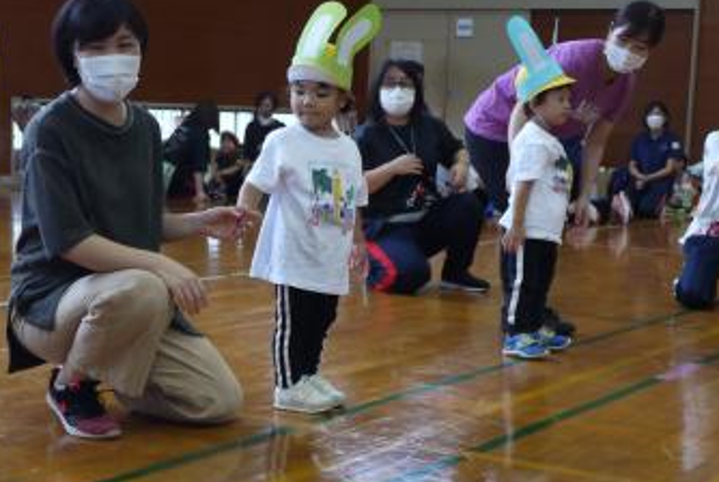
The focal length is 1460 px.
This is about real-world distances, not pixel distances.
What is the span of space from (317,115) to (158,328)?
92 centimetres

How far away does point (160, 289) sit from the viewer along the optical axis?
3.93 meters

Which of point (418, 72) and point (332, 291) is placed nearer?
point (332, 291)

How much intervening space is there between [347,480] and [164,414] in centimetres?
79

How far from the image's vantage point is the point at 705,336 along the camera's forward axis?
20.6 feet

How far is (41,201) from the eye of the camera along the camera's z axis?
12.8 ft

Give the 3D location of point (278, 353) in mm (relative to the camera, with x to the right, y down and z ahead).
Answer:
(-248, 347, 4470)

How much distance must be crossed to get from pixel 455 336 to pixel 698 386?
4.01 ft

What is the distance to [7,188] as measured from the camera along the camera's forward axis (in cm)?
1414

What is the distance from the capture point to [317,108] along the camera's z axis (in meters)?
4.50

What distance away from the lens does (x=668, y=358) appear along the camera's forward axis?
224 inches

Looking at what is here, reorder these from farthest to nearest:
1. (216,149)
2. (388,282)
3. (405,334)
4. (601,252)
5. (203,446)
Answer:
(216,149) → (601,252) → (388,282) → (405,334) → (203,446)

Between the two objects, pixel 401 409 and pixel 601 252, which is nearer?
pixel 401 409

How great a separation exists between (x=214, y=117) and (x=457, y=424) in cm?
1039

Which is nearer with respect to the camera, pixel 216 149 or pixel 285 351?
pixel 285 351

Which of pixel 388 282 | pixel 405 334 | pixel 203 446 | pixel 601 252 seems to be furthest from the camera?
pixel 601 252

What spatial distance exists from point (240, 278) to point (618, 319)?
6.85 feet

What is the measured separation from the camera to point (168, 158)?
1354 cm

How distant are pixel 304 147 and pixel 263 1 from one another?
42.0 feet

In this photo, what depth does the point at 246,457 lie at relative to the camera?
387 cm

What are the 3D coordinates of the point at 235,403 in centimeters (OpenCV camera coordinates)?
(-36, 47, 421)

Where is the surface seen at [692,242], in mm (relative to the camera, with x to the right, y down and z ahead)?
(1637, 8, 7219)

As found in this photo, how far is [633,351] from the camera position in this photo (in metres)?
5.83
